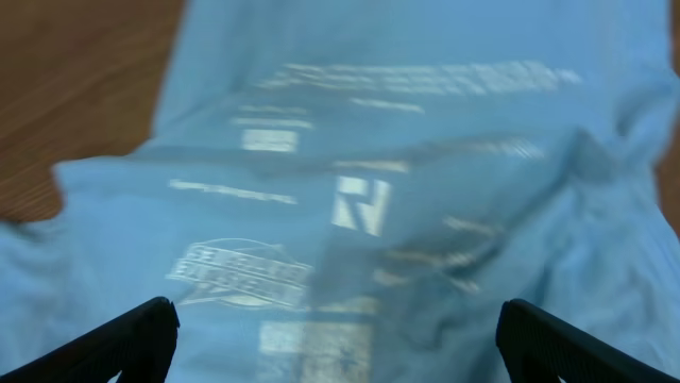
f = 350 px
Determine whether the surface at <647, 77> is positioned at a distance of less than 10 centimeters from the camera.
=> nope
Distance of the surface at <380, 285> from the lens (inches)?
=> 10.8 inches
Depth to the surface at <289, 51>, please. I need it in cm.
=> 30.7 centimeters
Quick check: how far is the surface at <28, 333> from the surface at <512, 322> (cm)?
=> 39.2 centimeters
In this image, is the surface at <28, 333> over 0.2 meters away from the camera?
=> yep
